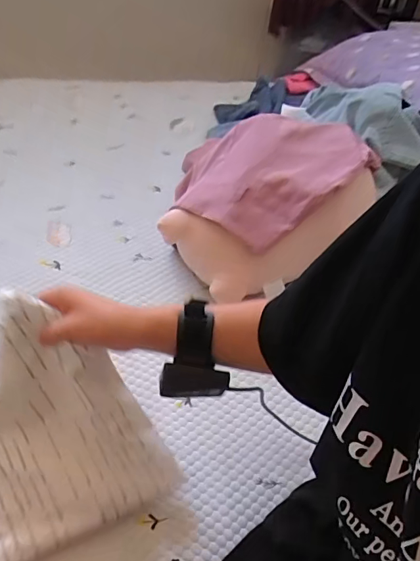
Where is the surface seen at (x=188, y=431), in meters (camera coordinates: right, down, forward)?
(-0.032, 0.220, 0.601)

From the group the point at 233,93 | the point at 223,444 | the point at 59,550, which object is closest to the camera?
the point at 59,550

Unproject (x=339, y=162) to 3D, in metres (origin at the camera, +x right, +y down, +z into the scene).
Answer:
(0.192, -0.160, 0.766)

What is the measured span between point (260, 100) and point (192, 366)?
37.90 inches

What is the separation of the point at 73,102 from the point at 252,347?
100.3 cm

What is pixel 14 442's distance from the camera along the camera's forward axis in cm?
46.8

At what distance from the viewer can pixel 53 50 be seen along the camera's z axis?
1873mm

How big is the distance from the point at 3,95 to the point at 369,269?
44.63 inches

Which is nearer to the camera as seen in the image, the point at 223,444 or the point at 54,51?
the point at 223,444

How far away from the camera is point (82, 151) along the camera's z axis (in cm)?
109.2

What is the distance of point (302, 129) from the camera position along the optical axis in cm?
81.5

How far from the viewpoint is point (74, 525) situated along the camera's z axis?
17.95 inches

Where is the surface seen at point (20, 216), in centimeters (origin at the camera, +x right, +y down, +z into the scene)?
(-37.4, -10.8, 89.9)

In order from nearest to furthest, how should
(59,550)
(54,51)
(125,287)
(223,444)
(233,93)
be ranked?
(59,550)
(223,444)
(125,287)
(233,93)
(54,51)

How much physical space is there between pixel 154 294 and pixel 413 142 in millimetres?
568

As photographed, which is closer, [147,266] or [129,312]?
[129,312]

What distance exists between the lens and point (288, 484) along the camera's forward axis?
0.576 metres

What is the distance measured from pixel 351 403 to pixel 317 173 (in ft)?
1.591

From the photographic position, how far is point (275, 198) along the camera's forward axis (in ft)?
2.422

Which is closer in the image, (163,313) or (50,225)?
(163,313)

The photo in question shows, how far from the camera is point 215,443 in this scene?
595 millimetres

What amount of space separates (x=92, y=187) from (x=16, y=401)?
0.611m

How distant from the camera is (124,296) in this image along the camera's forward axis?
77.4 centimetres
